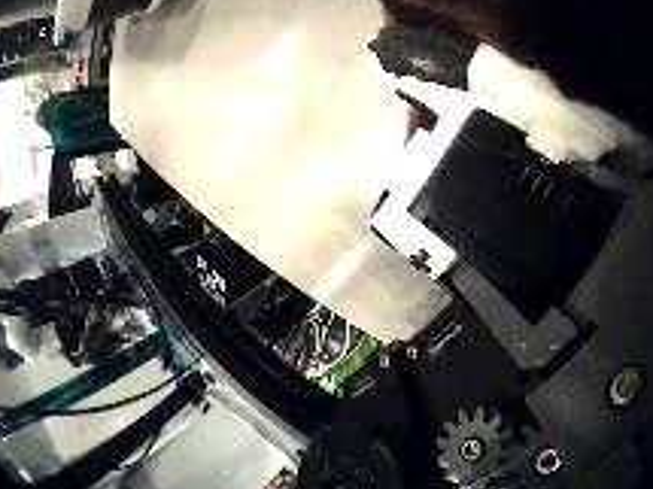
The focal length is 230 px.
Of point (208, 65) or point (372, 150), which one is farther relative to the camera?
point (208, 65)

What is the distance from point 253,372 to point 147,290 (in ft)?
0.63

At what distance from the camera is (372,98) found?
0.293 feet

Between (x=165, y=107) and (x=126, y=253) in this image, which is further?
(x=126, y=253)

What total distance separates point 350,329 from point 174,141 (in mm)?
649

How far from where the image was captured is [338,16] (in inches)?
3.00

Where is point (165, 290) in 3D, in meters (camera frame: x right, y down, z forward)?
(-0.182, 0.059, 0.232)

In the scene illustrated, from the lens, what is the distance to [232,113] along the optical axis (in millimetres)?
137

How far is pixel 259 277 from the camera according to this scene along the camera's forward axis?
273 mm

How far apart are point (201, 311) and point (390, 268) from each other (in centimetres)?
21.1

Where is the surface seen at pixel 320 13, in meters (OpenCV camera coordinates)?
(-0.003, -0.115, 0.079)

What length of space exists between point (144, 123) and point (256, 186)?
241mm

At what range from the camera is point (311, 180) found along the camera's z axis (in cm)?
12.6

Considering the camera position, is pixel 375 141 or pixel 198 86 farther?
pixel 198 86

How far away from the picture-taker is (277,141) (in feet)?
0.41

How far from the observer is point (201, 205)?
7.95 inches

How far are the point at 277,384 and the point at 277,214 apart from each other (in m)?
0.15

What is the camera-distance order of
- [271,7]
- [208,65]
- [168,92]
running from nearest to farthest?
[271,7] < [208,65] < [168,92]

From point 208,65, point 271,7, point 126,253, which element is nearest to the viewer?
point 271,7

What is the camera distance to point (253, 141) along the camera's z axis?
136 mm

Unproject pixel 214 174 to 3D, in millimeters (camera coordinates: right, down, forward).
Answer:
(-94, -55, 173)

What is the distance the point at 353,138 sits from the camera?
4.04 inches

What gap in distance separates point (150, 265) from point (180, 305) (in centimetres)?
7.6
